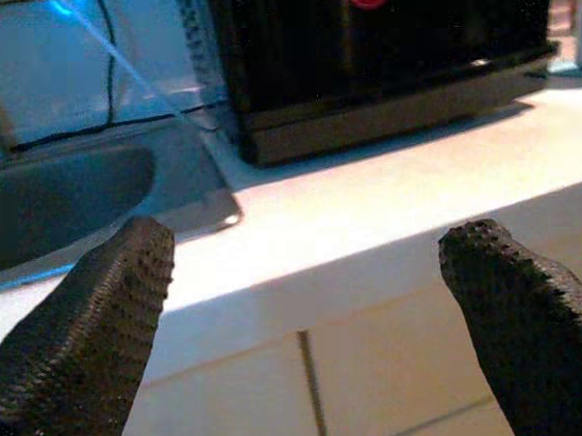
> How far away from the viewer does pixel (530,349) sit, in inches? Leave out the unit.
2.8
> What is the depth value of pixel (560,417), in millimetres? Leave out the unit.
65
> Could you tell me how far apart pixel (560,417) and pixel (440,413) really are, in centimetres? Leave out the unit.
25.5
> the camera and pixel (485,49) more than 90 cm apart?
No
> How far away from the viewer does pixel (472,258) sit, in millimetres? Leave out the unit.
89
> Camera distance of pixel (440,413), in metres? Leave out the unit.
0.290
